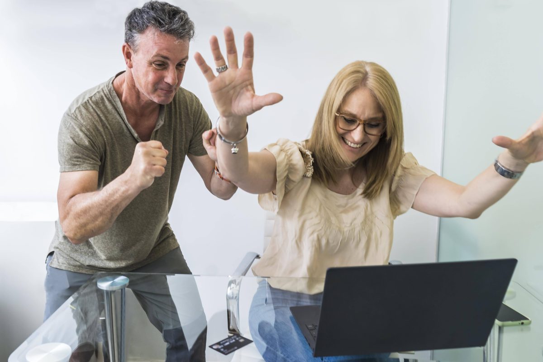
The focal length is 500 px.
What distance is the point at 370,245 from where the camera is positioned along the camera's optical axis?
186cm

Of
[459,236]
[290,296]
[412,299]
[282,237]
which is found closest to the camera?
[412,299]

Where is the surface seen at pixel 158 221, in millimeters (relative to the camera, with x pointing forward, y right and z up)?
(2078, -470, -170)

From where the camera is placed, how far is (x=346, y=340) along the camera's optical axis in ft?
3.51

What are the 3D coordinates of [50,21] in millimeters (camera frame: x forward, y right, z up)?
(2797, -1235, 888)

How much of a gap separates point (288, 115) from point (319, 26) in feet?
1.68

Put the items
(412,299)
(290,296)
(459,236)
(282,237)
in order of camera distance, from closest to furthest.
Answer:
(412,299)
(290,296)
(282,237)
(459,236)

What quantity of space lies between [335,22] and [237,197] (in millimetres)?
1127

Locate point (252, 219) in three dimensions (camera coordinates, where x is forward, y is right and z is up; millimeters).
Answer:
(2961, -111, -229)

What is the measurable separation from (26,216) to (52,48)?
952mm

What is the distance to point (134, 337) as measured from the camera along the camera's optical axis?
4.23ft

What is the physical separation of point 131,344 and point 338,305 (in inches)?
22.5

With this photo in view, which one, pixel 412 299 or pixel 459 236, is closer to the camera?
pixel 412 299

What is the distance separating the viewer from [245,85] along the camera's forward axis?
1.42 m

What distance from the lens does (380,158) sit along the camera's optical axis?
1866 millimetres

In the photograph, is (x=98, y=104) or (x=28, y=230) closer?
(x=98, y=104)

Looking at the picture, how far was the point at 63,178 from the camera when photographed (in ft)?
5.81

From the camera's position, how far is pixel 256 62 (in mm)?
2807

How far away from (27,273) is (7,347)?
544mm

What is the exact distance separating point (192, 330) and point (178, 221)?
1.70 m

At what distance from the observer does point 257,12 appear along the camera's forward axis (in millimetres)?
2756

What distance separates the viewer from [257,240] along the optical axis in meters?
2.98

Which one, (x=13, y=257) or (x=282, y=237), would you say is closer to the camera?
(x=282, y=237)
